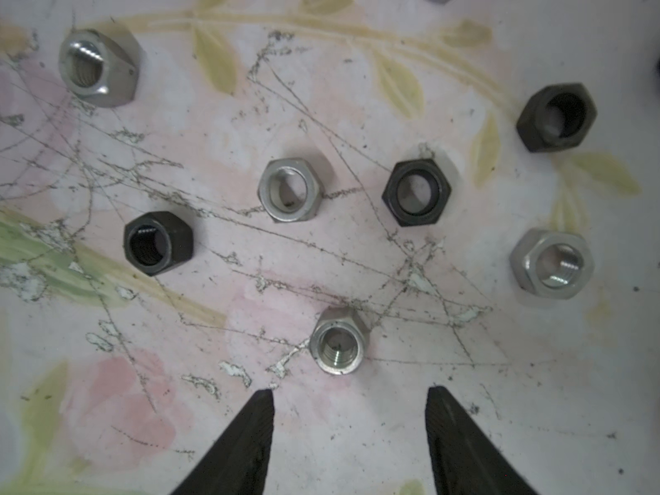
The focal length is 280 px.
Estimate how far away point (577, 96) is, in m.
0.099
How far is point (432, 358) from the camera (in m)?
0.126
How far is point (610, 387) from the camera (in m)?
0.120
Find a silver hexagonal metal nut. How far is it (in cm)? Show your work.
Position in the image: (339, 340)
Edges: (313, 331), (365, 348)
Size in the image = √((365 - 313)² + (348 - 331)²) = 55 px
Actual size ≈ 2.3 cm
Depth = focal length × actual size / size in the image = 280 × 2.3 / 55 = 11.7 cm
